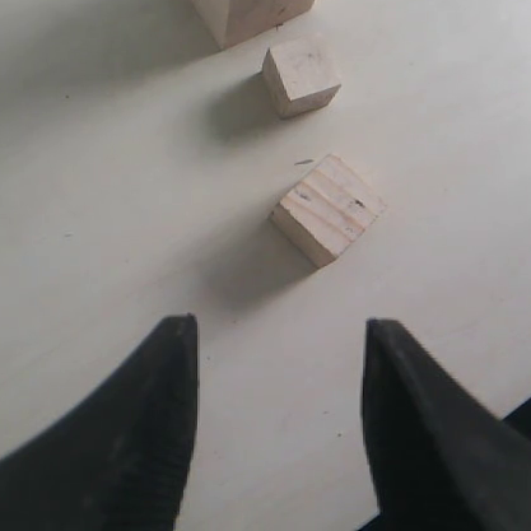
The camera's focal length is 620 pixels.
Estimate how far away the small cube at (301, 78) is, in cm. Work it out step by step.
Real span ≈ 5.0 cm
Opposite edges: (288, 42), (313, 110)
Apparent span = √((313 − 288)² + (110 − 42)²) = 72 px
Distance from the camera = focal length × real span ÷ apparent span = 620 × 5.0 ÷ 72 = 43.1 cm
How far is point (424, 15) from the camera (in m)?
0.482
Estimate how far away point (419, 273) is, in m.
0.433
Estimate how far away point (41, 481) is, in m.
0.065
